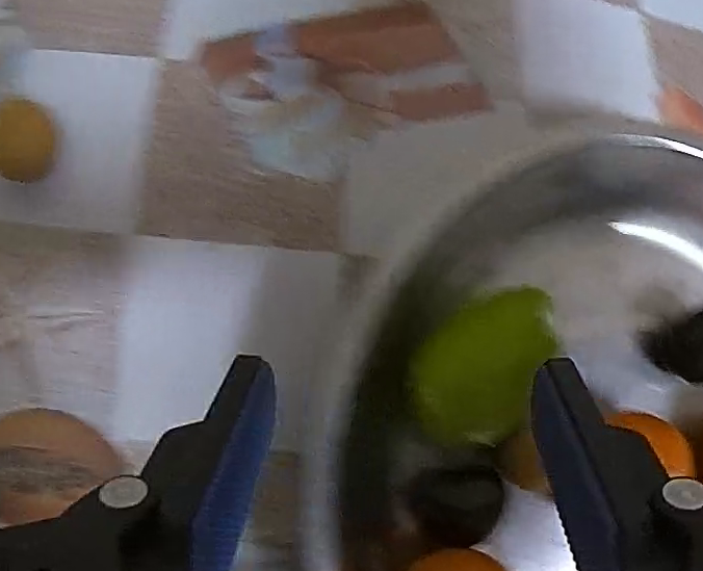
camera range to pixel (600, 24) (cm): 24.1
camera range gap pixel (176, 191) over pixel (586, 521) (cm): 11.0
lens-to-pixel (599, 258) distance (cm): 21.6
